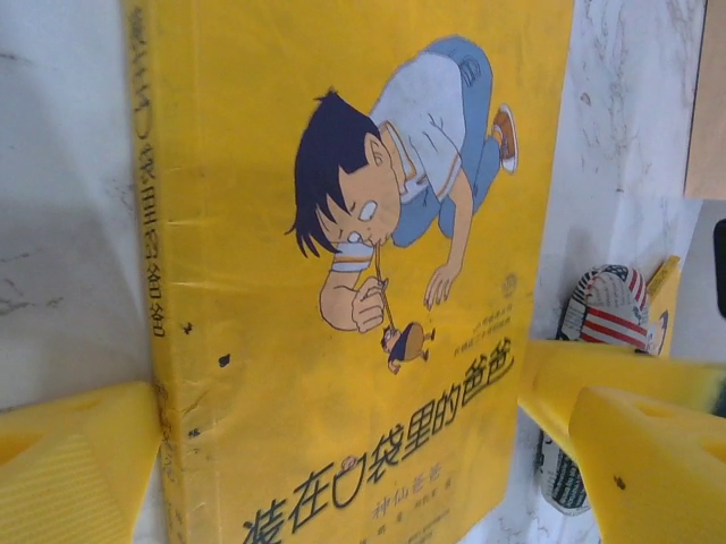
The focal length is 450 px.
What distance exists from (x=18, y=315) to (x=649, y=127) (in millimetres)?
379

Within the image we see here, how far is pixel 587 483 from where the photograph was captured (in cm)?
8.9

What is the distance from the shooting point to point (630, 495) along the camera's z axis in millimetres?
75

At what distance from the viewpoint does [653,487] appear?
0.227 feet

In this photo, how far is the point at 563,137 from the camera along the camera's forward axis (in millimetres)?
216

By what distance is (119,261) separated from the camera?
0.084 metres

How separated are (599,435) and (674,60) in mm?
364

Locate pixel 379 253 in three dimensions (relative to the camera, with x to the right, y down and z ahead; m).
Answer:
(0.005, -0.004, 0.117)

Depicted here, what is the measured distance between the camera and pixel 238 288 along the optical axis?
0.090 meters

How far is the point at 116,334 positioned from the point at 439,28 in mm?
106

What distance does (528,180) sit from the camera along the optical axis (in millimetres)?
162

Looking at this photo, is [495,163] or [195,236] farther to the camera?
[495,163]

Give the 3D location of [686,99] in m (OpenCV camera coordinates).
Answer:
(0.284, -0.149, 0.383)

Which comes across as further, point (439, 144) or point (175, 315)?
point (439, 144)

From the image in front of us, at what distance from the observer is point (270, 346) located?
0.098 metres

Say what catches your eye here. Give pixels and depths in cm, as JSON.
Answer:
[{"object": "cover", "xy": [342, 227], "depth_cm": 10.6}, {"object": "flag-striped pack", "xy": [607, 312], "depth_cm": 24.4}]

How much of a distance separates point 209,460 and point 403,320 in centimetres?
6.2

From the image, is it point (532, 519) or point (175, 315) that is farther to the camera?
point (532, 519)
